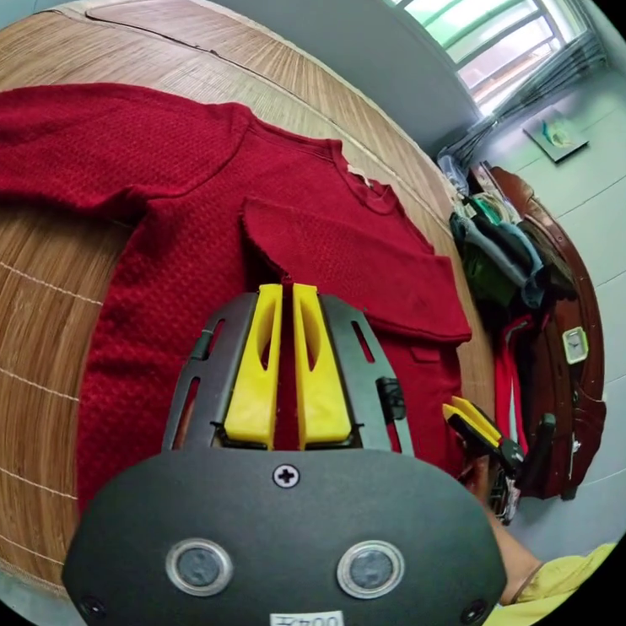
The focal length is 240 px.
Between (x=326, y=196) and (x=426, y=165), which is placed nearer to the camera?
(x=326, y=196)

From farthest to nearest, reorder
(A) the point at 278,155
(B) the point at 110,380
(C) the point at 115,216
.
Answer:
(A) the point at 278,155 > (C) the point at 115,216 > (B) the point at 110,380

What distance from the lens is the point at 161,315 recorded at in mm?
144

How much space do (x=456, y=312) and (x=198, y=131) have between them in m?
0.53

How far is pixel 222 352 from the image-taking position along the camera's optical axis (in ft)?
0.27

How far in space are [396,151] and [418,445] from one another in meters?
0.92

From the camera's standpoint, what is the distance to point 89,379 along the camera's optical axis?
4.02 inches

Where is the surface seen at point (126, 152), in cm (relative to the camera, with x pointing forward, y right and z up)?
(14.3, -16.7, 14.4)

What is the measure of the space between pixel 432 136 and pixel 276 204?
2.13 metres

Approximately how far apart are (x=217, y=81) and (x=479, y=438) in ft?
2.39

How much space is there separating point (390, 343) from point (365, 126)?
28.90 inches

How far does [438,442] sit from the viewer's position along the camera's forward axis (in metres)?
0.33

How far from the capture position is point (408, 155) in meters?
0.87

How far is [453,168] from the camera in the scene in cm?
151.2

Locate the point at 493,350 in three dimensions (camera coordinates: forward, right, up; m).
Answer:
(0.760, 0.678, -0.151)

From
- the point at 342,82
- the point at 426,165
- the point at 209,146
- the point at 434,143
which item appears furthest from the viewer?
the point at 434,143

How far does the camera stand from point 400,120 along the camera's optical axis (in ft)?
4.60

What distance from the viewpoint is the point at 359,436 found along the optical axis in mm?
65

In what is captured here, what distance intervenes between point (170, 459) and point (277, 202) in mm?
254

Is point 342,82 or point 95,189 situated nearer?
point 95,189

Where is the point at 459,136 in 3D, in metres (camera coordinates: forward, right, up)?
(1.495, 1.311, 1.459)

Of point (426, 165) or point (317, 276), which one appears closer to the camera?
point (317, 276)

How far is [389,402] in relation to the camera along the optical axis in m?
0.07
